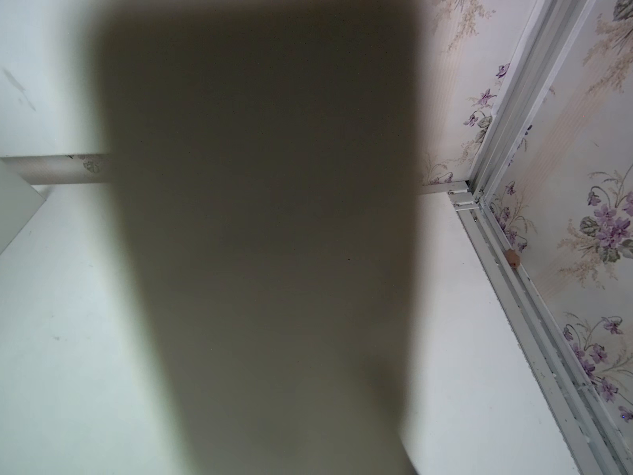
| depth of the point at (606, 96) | 28.4 cm |
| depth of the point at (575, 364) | 34.7 cm |
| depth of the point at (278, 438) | 30.0 cm |
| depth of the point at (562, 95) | 33.4 cm |
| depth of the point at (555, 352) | 33.1 cm |
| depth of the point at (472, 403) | 29.8 cm |
